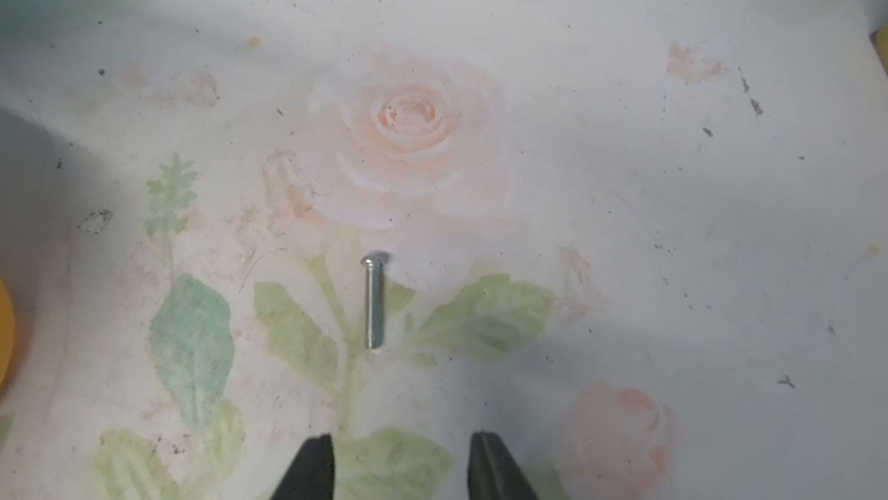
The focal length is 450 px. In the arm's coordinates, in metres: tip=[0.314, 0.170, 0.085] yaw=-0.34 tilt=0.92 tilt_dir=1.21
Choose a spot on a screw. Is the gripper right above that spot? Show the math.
Screw: at (376, 258)
Where the gripper would land: (387, 446)
Offset right in the image: about -0.005 m
Offset up in the image: about 0.065 m
Image right, in the arm's axes = (cos(yaw), sin(yaw)) = (cos(-0.34), sin(-0.34)) = (0.943, -0.333)
Image up, in the arm's axes = (-sin(yaw), cos(yaw)) = (0.333, 0.943)
Move = offset right * image right + offset up * image up = -0.005 * (0.943, -0.333) + 0.065 * (0.333, 0.943) = (0.017, 0.063) m
New position = tip + move = (0.314, 0.170) + (0.017, 0.063) = (0.331, 0.233) m
Distance to move = sqrt(0.017^2 + 0.063^2) = 0.065 m
Lined up (within 0.02 m)? 0.065 >= 0.02, so no
